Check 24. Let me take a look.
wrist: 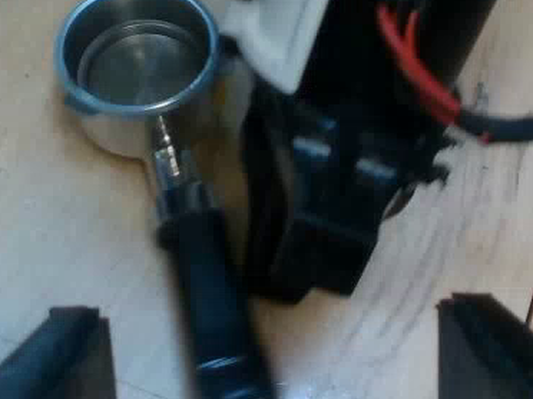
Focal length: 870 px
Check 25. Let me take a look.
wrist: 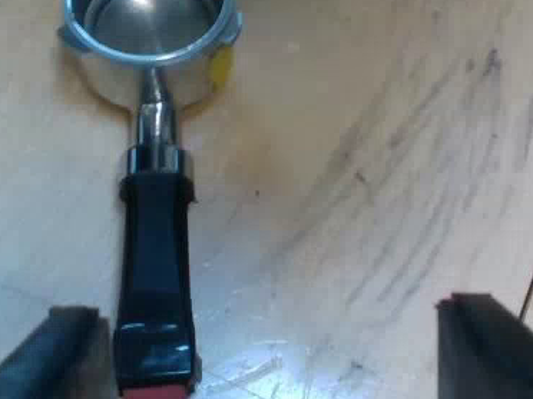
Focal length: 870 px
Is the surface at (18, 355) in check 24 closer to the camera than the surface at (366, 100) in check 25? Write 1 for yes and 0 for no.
1

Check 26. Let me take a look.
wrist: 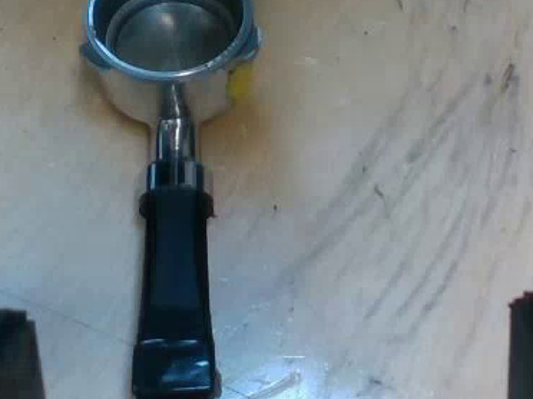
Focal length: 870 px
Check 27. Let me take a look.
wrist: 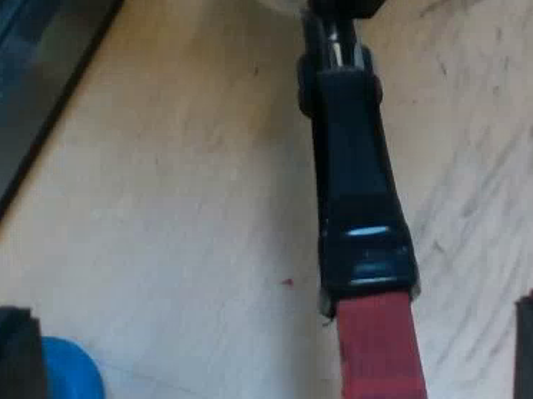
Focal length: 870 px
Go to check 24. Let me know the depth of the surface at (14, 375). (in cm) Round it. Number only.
10

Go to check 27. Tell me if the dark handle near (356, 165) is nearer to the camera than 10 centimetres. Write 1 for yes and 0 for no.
0

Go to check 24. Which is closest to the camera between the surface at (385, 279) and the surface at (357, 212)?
surface at (357, 212)

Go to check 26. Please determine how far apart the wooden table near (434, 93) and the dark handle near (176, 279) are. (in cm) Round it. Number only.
13

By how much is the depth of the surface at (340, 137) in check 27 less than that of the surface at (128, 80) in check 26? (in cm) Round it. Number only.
5

